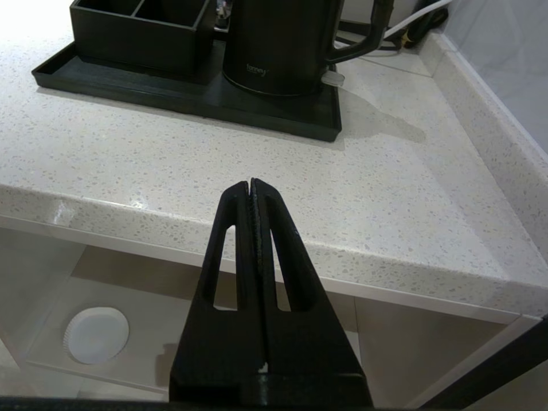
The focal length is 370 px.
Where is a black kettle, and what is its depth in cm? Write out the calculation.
Position in the image: (280, 53)
Opposite edges: (226, 48), (376, 48)
Size in the image = 376 − 226 = 150 px
True size ≈ 17.9 cm
Distance from the camera = focal length × true size ÷ size in the image = 370 × 17.9 ÷ 150 = 44.2 cm
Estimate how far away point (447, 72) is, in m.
0.524
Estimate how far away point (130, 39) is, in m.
0.453
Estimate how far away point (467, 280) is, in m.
0.297
